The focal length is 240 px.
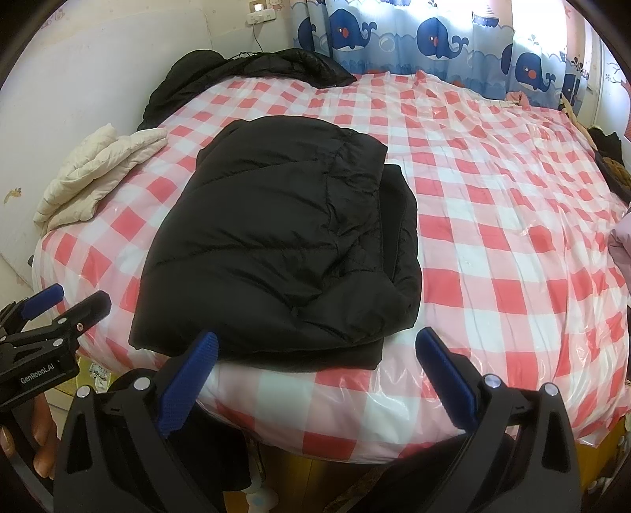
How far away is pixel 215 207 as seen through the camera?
0.21m

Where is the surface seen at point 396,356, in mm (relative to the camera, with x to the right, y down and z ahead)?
(85, 98, 240)

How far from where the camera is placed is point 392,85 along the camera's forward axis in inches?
27.62

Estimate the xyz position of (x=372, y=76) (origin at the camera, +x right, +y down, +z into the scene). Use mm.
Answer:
(226, -777, 770)

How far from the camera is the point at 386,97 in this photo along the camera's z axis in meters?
0.66

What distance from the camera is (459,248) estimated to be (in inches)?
12.78

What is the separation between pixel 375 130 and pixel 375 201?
45.1 centimetres

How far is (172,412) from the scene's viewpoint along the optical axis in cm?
6.0

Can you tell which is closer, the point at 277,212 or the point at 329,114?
the point at 277,212

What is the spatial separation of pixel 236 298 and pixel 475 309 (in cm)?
28.0

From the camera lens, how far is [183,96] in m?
0.56

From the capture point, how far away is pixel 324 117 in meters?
0.65

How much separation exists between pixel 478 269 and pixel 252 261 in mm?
304

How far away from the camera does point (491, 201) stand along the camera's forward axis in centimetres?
37.2

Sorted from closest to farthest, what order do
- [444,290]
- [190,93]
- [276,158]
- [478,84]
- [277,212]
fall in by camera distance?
1. [277,212]
2. [276,158]
3. [444,290]
4. [190,93]
5. [478,84]

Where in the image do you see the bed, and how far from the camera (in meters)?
(493, 245), 0.319 meters

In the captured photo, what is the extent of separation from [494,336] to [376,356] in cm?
16.1

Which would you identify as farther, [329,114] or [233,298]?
[329,114]
